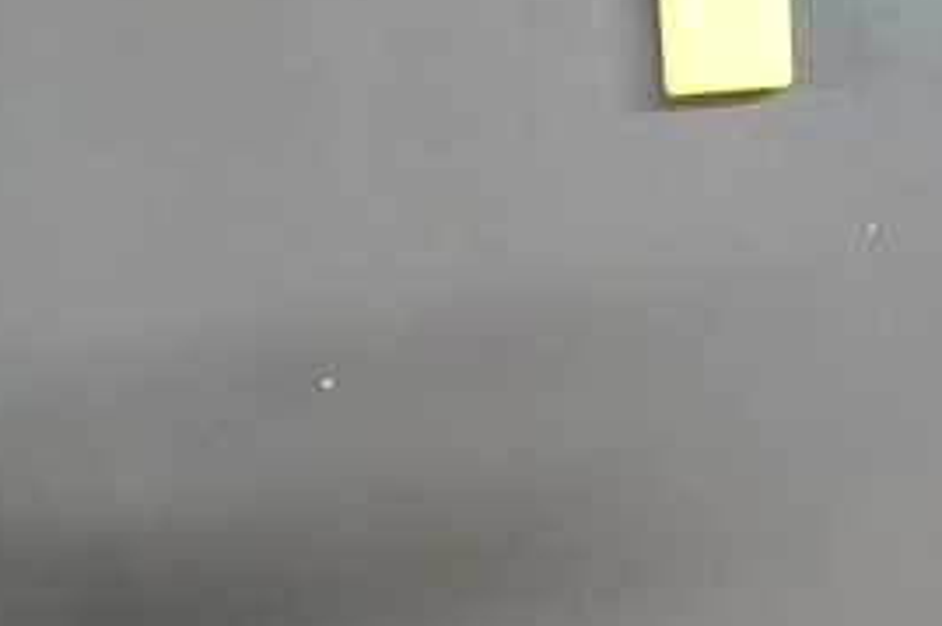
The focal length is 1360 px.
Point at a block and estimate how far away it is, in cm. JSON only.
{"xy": [719, 22], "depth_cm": 51.1}
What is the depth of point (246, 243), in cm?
58.0
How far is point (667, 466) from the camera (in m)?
0.602
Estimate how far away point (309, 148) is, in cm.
57.1
